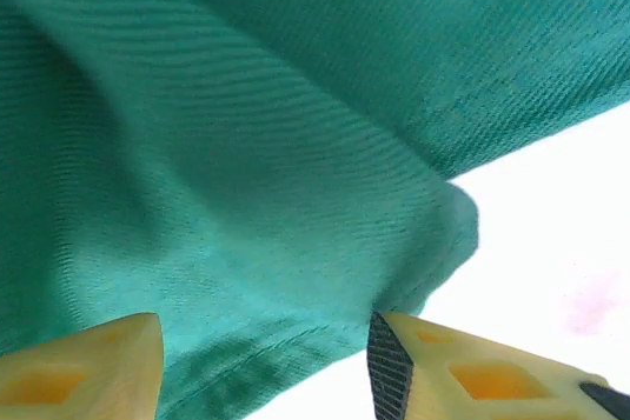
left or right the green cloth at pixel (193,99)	Left
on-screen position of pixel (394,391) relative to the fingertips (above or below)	Below
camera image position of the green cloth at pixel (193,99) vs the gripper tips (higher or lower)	Higher
